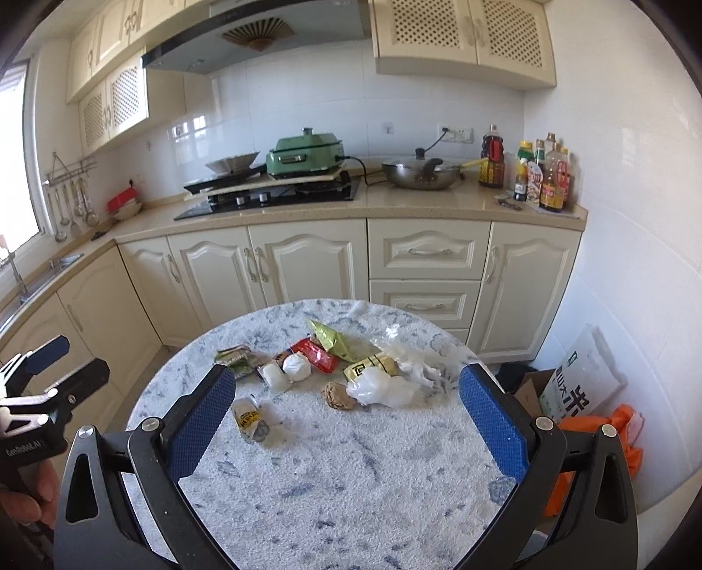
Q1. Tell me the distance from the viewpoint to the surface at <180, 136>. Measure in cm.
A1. 117.2 cm

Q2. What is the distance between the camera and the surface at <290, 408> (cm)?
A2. 32.4 cm

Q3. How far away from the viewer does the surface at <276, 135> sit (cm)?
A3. 115.4 cm

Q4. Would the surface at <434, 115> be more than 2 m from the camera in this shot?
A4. no

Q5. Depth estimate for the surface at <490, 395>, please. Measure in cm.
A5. 8.2 cm

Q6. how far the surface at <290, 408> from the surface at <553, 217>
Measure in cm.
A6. 93.3 cm

